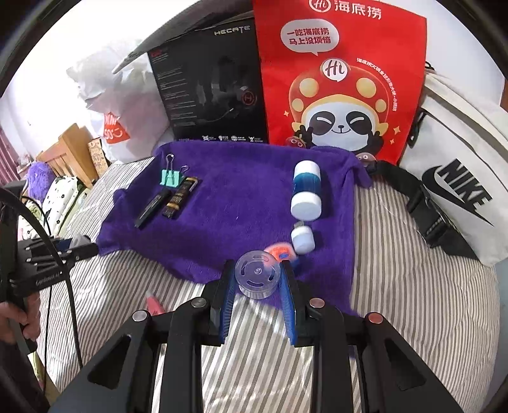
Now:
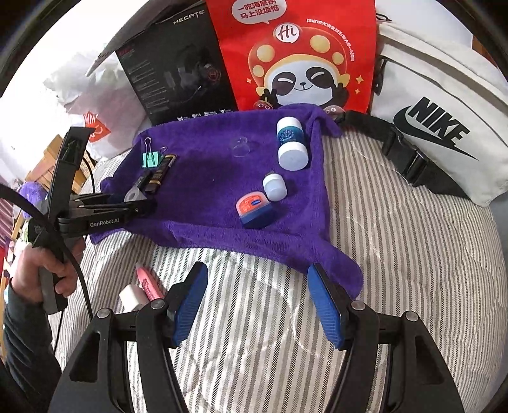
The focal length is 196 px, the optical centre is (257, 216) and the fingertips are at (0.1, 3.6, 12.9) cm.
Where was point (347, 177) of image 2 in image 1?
[371, 232]
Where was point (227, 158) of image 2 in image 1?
[254, 194]
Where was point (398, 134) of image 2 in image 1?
[425, 194]
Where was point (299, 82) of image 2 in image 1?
[338, 125]
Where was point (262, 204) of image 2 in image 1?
[289, 258]
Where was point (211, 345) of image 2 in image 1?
[220, 385]
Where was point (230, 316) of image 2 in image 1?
[243, 361]
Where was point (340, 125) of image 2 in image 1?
[370, 175]
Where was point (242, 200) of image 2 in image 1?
[269, 250]
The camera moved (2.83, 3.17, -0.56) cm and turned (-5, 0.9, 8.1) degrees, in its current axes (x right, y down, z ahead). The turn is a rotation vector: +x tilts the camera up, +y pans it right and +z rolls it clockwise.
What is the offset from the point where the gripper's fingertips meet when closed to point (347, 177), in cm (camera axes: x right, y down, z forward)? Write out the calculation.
Match in image 1: (371, 232)
Lens distortion: too large to triangulate
Depth by eye ≈ 22.4 cm
Right of the camera ≈ 11.2 cm
Down from the camera ≈ -4.9 cm
Offset = (right, down, depth) − fingertips = (11.2, -4.9, 22.4) − (0.1, 3.6, 12.9) = (11.1, -8.5, 9.5) cm
Would closing now pinch that exact spot? no
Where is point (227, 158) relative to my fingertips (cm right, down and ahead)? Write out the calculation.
Match in image 1: (254, 194)
Lens distortion: small
With the camera's turn undone = (254, 194) rotated by (5, -0.9, -8.1) degrees = (247, 177)
Shift in x = 247 − 227 = 20 px
Pixels from centre = 247 − 257 = -10 px
Depth = (focal length × move right − pixels from centre × move ahead) ÷ shift = (196 × 2.83 − (-10) × (-0.56)) ÷ 20 = (554.68 − 5.6) ÷ 20 = 549.08 ÷ 20 = 27.5 cm
Right of the camera ≈ -4.4 cm
Down from the camera ≈ -8.4 cm
Offset = (right, down, depth) − fingertips = (-4.4, -8.4, 27.5) − (0.1, 3.6, 12.9) = (-4.5, -12.0, 14.6) cm
Would closing now pinch that exact spot? no
